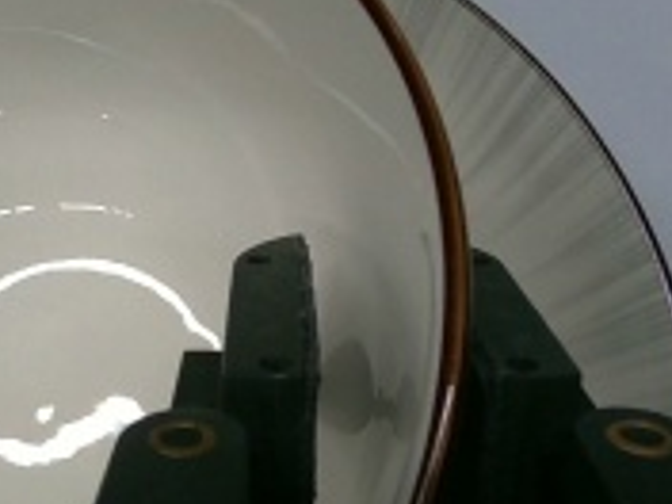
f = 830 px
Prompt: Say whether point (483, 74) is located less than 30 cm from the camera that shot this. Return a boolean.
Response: true

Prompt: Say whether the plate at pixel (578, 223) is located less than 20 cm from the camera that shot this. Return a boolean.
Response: true

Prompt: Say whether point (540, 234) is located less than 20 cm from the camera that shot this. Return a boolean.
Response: true

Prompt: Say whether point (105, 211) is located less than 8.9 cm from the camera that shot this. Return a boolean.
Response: false

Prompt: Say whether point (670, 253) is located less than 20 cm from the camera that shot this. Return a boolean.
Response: true

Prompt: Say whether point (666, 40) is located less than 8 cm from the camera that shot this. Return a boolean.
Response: false

